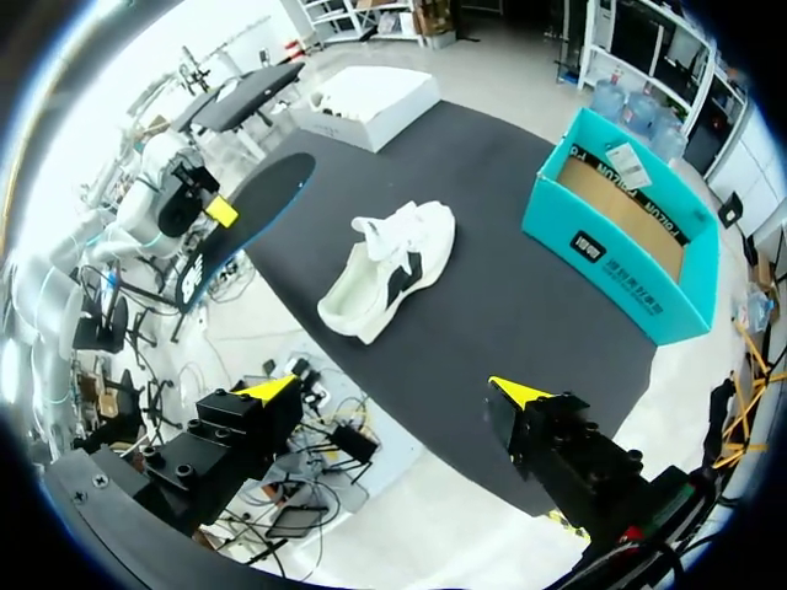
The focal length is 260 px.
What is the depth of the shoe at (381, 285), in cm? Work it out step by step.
Real span ~ 24.0 cm
Edges: (359, 339), (415, 205)
Apparent span = sqrt((415 - 359)**2 + (339 - 205)**2) = 145 px
Distance from the camera = focal length * real span / apparent span = 260 * 24.0 / 145 = 43.0 cm
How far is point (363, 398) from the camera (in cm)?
106.5
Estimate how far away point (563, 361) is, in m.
0.363
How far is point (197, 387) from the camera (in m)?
1.422
